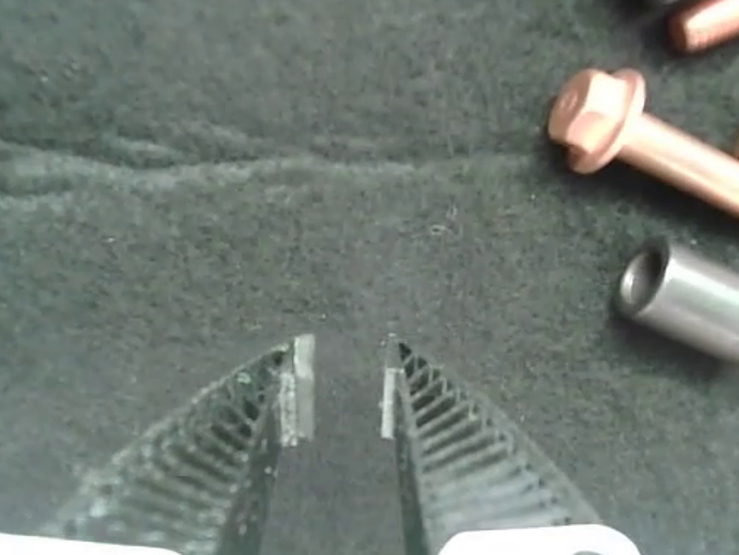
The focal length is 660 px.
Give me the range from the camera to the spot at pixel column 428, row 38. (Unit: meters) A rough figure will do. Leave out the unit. 0.12
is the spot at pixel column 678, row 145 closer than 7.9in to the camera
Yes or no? yes
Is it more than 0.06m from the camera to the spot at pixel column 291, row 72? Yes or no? yes
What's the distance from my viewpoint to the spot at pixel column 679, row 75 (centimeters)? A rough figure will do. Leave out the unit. 13
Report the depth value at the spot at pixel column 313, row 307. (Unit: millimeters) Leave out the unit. 135
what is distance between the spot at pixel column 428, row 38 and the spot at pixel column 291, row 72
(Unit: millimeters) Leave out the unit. 27
